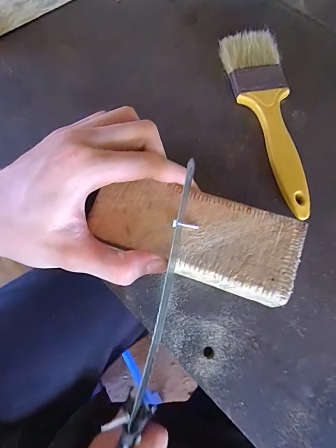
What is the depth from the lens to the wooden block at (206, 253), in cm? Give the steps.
Opposite edges: (94, 199), (298, 267)
Actual size parallel to the image plane ≈ 14.6 cm
Size in pixels = sqrt((298 - 94)^2 + (267 - 199)^2) = 215 px
Focal length ≈ 290 px
Distance = focal length * actual size / size in pixels = 290 * 14.6 / 215 = 19.7 cm
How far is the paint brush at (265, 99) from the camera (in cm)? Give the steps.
Opposite edges: (241, 32), (305, 220)
Actual size parallel to the image plane ≈ 16.6 cm
Size in pixels = sqrt((305 - 241)^2 + (220 - 32)^2) = 199 px
Distance = focal length * actual size / size in pixels = 290 * 16.6 / 199 = 24.2 cm
